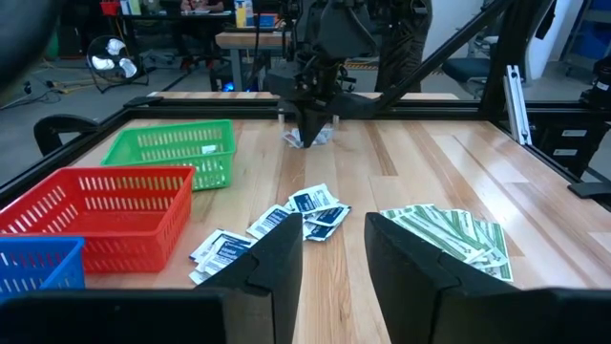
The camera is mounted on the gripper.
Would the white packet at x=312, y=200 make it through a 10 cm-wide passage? yes
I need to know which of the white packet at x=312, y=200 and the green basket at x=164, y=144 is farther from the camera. green basket
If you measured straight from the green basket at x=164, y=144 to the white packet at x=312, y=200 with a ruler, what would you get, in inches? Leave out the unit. 9.6
